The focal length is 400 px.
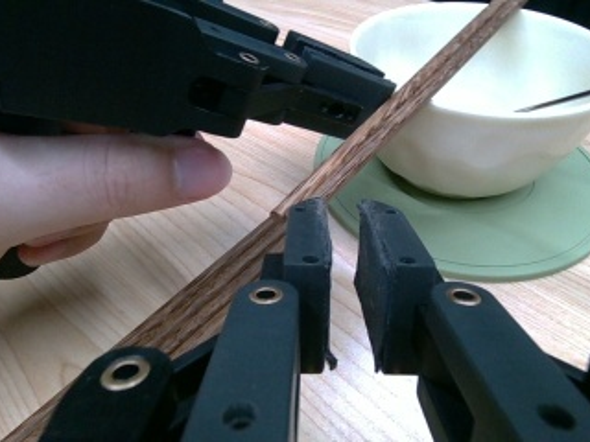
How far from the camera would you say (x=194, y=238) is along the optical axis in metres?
0.202

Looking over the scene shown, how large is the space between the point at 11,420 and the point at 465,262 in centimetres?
18.8

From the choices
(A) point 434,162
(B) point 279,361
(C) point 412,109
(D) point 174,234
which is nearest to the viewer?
(B) point 279,361

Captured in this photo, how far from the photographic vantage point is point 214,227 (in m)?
0.206

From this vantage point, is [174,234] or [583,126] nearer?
[583,126]

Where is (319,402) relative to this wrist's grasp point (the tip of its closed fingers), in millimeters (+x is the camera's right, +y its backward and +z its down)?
(-4, -31, 59)

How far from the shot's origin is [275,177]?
232 millimetres

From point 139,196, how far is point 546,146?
0.491ft

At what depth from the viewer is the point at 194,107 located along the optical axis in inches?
3.28

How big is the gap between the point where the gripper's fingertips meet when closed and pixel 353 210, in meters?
0.094

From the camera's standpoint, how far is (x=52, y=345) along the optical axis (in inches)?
6.49

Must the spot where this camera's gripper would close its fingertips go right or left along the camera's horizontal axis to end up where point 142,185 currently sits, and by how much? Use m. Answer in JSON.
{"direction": "left", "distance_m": 0.048}

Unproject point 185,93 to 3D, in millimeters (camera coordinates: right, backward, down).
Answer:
(-22, -80, -25)

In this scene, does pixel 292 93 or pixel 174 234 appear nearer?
pixel 292 93

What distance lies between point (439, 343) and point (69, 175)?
0.270 ft

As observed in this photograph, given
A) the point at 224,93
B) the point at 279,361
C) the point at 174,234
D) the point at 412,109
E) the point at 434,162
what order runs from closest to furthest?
the point at 279,361
the point at 224,93
the point at 412,109
the point at 434,162
the point at 174,234

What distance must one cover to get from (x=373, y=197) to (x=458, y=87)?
0.098 m

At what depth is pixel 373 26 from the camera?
0.211 meters

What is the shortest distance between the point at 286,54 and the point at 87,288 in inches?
5.62

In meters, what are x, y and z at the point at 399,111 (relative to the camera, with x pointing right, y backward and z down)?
(0.036, -0.135, -0.037)

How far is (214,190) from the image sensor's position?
0.104 metres

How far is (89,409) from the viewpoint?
5.8 cm

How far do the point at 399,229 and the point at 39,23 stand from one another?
78 mm

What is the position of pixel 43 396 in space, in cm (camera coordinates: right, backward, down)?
(-9.3, -15.0, 6.5)

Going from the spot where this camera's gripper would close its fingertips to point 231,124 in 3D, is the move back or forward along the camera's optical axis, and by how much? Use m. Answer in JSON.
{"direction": "back", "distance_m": 0.023}

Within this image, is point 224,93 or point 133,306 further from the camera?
point 133,306

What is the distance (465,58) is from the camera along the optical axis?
0.534 ft
